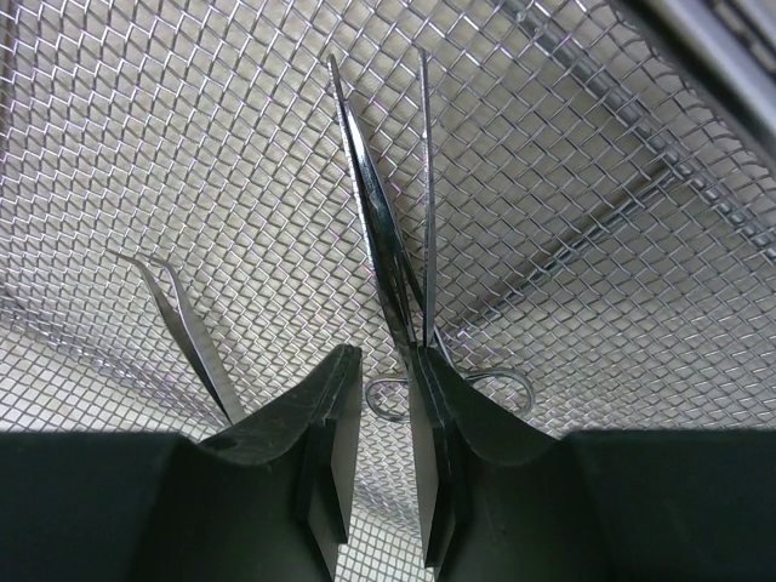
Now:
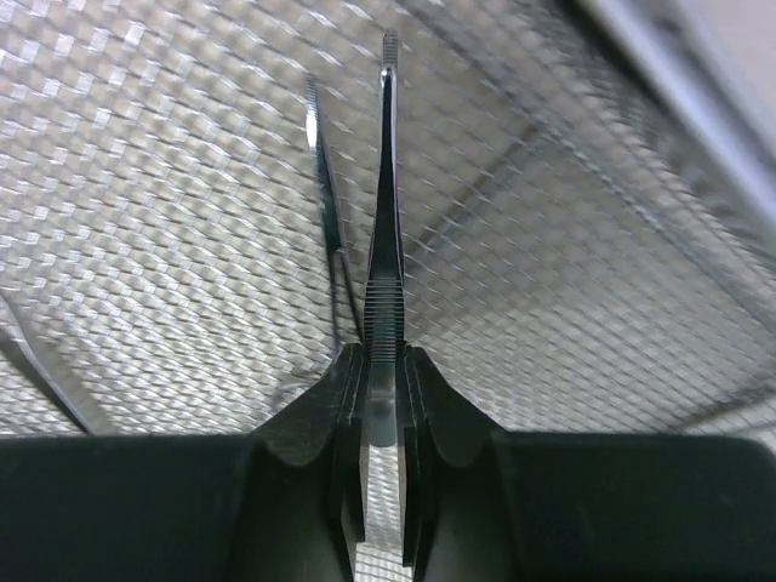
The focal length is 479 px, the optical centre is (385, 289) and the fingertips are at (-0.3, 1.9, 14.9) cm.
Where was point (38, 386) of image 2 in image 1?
[183, 350]
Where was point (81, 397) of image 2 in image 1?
[215, 365]
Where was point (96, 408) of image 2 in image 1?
[224, 376]
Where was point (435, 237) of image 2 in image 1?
[549, 259]
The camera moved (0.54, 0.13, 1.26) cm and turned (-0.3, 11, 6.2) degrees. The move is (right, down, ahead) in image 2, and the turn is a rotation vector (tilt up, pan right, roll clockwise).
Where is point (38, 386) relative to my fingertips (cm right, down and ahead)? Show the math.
Match in image 1: (183, 350)
Lens distortion: small, but the parallax is too slight for a reliable depth
Depth by eye: about 16.7 cm
Right of the camera: about -12.3 cm
Down from the camera: about 3.4 cm
From the fingertips = (right, down, depth) - fingertips = (-12.3, 3.4, 16.7) - (-0.3, 1.9, 14.9) = (-12.0, 1.5, 1.8) cm
Would closing now pinch that exact spot? no
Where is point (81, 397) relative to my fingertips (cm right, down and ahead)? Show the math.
Match in image 1: (215, 365)
Lens distortion: small, but the parallax is too slight for a reliable depth
Depth by eye: about 17.2 cm
Right of the camera: about -11.1 cm
Down from the camera: about 3.9 cm
From the fingertips = (right, down, depth) - fingertips = (-11.1, 3.9, 17.2) - (-0.3, 1.9, 14.9) = (-10.8, 2.0, 2.3) cm
Would closing now pinch that exact spot? no
